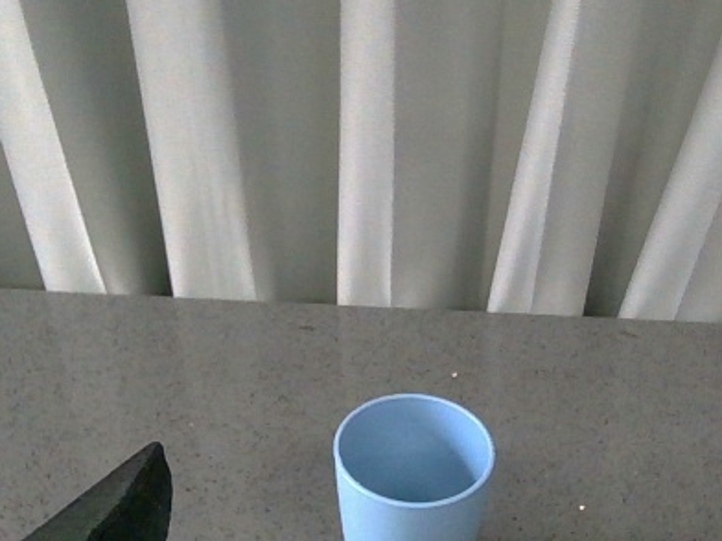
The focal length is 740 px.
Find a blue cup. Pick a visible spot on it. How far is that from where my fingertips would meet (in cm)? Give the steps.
Where the fingertips would meet: at (464, 471), depth ≈ 10.2 cm
Blue cup: at (411, 508), depth ≈ 32.8 cm
Ahead = object depth - fingertip depth = 32.8 - 10.2 = 22.6 cm
Right of the fingertips ≈ -0.4 cm
Down from the fingertips ≈ 6.4 cm
Straight-line distance = sqrt(ahead^2 + right^2 + down^2) = sqrt(22.6^2 + (-0.4)^2 + 6.4^2) = 23.5 cm
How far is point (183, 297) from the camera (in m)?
0.680
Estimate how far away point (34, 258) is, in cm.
69.5
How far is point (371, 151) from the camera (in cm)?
57.5
